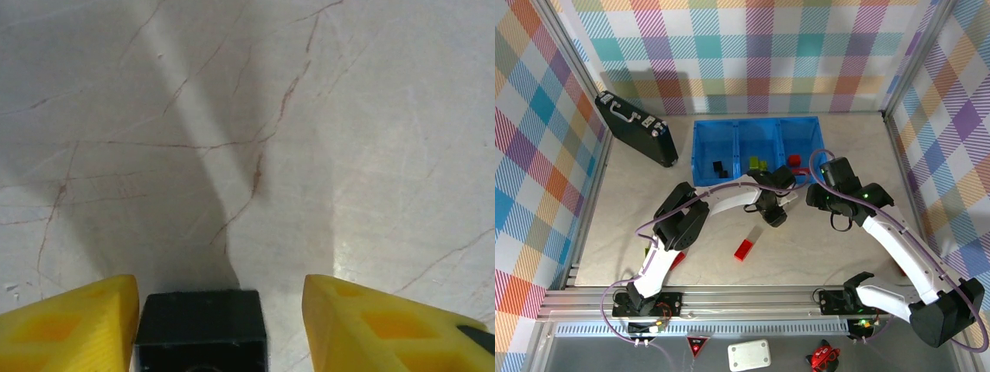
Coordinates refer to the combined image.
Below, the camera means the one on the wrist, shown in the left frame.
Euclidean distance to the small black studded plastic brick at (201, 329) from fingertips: 15 millimetres.
